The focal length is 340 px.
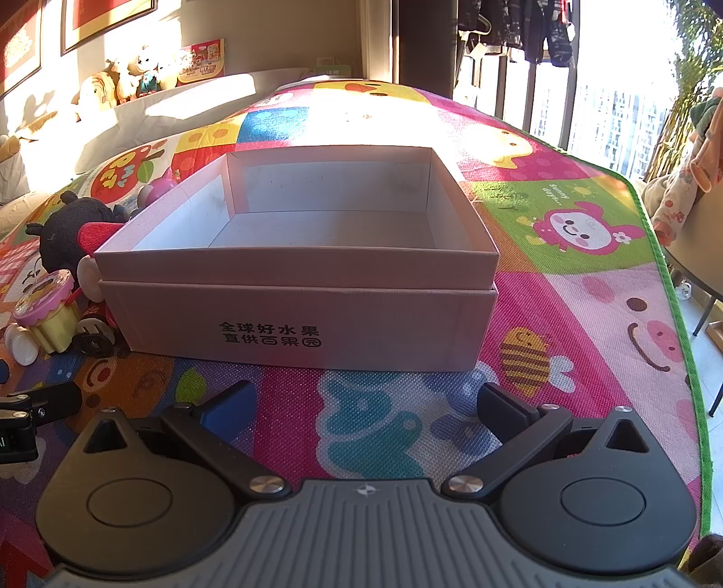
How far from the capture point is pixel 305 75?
112.6 centimetres

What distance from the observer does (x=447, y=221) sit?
0.198 meters

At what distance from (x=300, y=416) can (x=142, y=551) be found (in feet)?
0.374

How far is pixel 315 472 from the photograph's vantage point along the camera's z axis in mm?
125

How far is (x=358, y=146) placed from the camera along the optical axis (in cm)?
27.8

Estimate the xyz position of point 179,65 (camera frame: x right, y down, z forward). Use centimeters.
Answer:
(-91.2, -116.6, 113.7)

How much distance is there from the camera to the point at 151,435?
0.074 meters

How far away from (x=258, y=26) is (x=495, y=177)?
1484mm

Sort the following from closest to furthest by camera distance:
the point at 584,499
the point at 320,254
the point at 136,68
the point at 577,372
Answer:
the point at 584,499 → the point at 320,254 → the point at 577,372 → the point at 136,68

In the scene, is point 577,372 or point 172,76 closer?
point 577,372

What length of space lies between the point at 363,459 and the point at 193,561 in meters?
0.102

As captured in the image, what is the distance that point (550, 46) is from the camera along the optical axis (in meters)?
1.235

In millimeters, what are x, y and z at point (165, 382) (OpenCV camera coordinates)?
(-109, 42, 156)

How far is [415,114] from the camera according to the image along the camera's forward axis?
18.21 inches

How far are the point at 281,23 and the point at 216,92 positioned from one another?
1.508 ft

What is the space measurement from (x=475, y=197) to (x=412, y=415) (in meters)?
0.289

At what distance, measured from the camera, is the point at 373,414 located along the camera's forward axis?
14.8cm

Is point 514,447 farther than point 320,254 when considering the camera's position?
No

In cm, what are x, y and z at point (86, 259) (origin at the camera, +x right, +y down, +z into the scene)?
(-16.5, -2.7, 14.6)

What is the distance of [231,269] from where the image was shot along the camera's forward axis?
12.0 centimetres

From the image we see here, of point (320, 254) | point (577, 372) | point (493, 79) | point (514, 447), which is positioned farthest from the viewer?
point (493, 79)

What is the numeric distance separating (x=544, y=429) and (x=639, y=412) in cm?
12.5

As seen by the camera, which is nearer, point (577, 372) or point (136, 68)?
point (577, 372)
